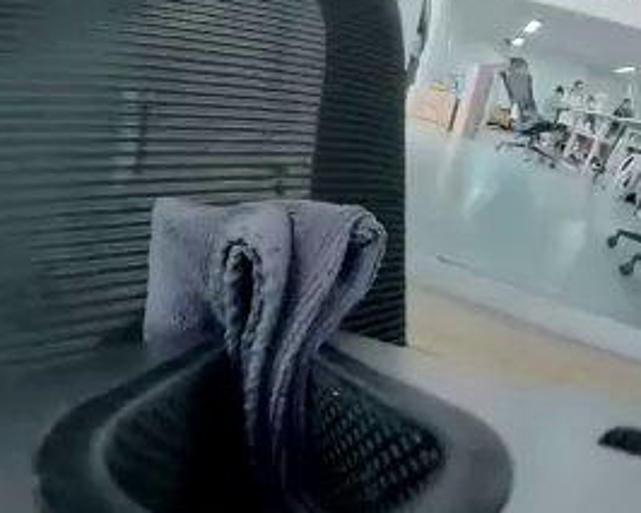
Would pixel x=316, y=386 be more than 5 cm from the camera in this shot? yes
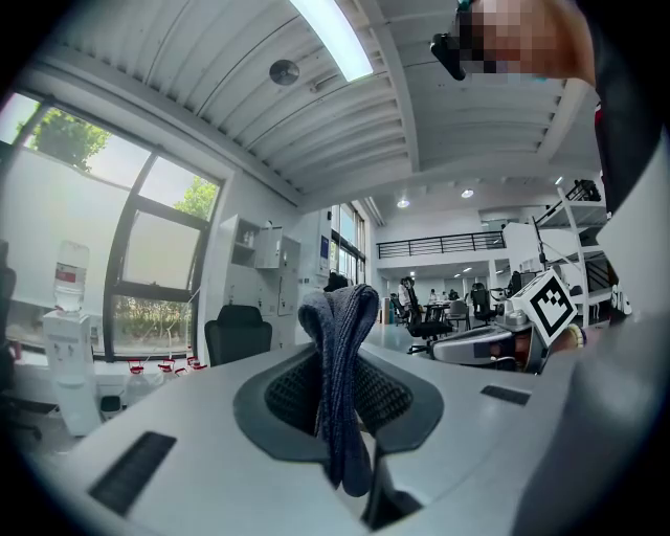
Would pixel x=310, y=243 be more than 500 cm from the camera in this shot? no
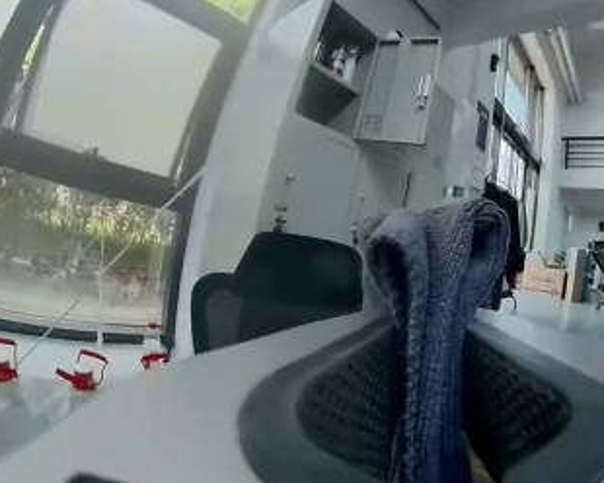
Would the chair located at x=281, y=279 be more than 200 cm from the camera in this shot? no
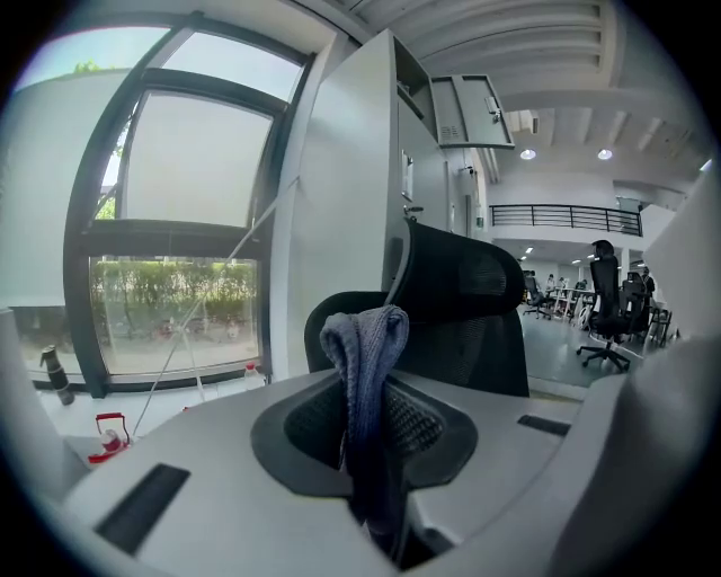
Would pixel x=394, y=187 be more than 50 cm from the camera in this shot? no
